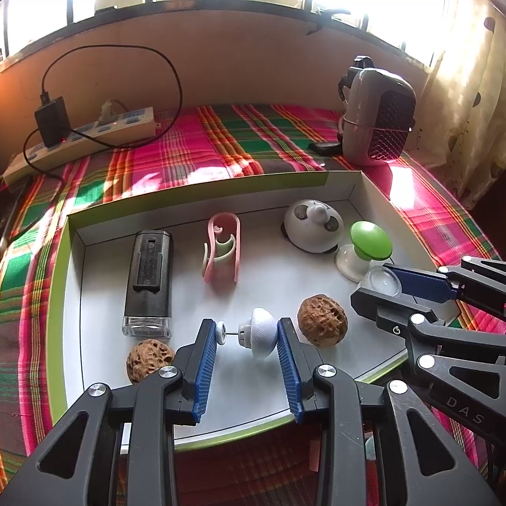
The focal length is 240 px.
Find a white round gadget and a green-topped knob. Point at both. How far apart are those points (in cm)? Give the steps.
White round gadget: at (313, 225), depth ~ 16.3 cm
Green-topped knob: at (372, 243), depth ~ 14.1 cm
Difference across the image ~ 3.7 cm
Depth difference = 16.3 - 14.1 = 2.2 cm
Total distance = sqrt(difference across the image**2 + depth difference**2) = sqrt(3.7**2 + 2.2**2) = 4.3 cm
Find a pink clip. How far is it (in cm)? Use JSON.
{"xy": [222, 248], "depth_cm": 14.8}
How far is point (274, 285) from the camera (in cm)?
15.3
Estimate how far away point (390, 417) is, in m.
0.052
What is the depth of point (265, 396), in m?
0.113
